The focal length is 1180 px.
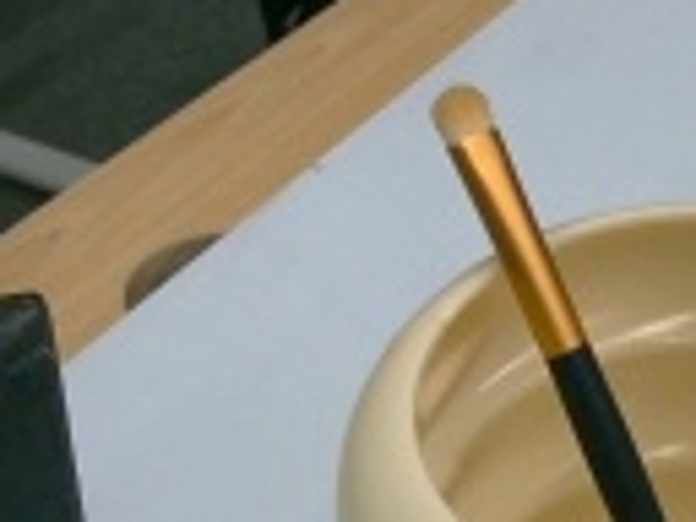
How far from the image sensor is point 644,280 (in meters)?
0.20

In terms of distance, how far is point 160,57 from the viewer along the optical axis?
194.6 cm

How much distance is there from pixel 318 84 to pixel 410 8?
0.224 feet

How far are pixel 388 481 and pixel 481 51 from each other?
0.31 m

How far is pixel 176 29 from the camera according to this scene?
201.9cm

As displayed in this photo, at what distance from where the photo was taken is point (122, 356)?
347 mm

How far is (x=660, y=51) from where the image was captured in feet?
1.40

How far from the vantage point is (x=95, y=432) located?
32.3 cm

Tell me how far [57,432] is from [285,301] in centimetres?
26.3

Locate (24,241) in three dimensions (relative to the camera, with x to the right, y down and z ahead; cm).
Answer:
(-11.0, -0.5, 43.7)

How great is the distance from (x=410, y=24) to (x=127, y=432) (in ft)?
0.84

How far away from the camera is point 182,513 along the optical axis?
294mm

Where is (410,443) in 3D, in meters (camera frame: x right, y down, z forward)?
(0.009, 0.024, 0.158)

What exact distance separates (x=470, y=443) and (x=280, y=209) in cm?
20.2

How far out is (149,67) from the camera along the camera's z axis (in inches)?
75.91

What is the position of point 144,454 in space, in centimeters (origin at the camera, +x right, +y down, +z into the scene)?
(-5.1, 5.0, 31.3)

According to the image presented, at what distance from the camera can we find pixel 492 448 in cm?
20.3
